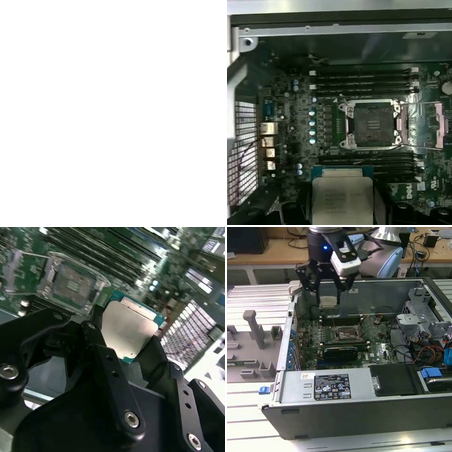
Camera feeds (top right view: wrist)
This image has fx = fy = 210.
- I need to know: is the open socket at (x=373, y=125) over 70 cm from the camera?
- No.
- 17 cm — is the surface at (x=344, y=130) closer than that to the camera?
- No.
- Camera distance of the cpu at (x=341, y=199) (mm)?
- 150 mm.
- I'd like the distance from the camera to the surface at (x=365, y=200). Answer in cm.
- 15.1 cm.
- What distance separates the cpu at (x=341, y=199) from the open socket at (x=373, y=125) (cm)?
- 18.3 cm.
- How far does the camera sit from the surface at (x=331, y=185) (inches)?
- 5.9 in.
